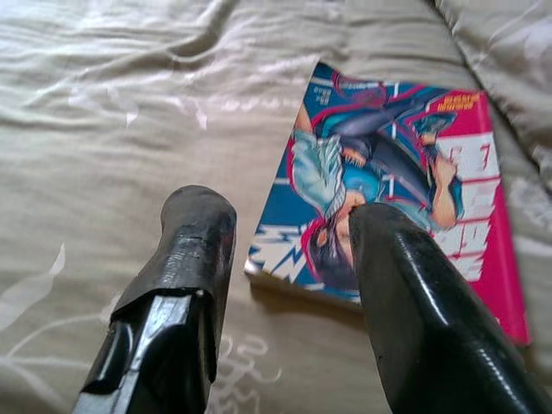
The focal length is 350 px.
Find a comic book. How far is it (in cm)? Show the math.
Location: (404, 189)
Opposite edges: (276, 172), (507, 220)
Size in the image = √((507 − 276)² + (220 − 172)²) = 236 px
Physical size ≈ 14.7 cm
Distance from the camera = focal length × physical size / size in the image = 350 × 14.7 / 236 = 21.8 cm
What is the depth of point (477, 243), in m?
0.202
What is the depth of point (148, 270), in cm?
6.3
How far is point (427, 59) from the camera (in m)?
0.339
